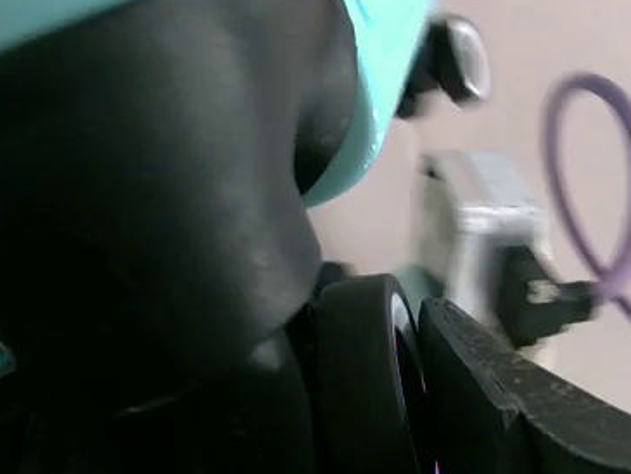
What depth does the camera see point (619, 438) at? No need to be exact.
0.07 m

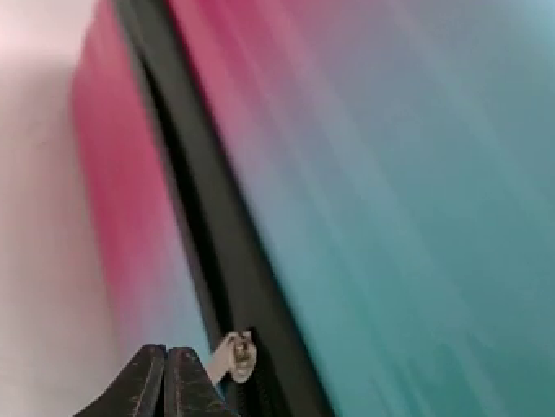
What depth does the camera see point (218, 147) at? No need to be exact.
0.21 m

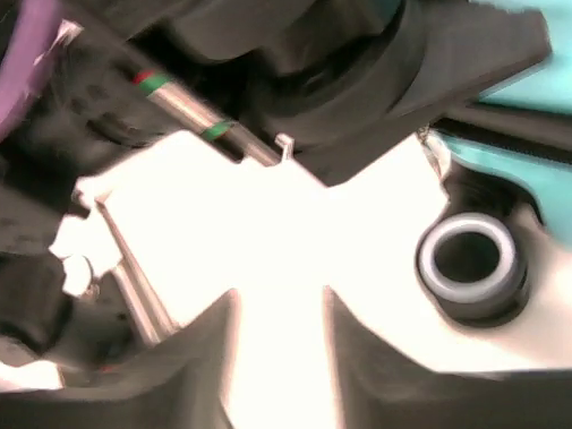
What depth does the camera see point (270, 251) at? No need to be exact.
0.38 m

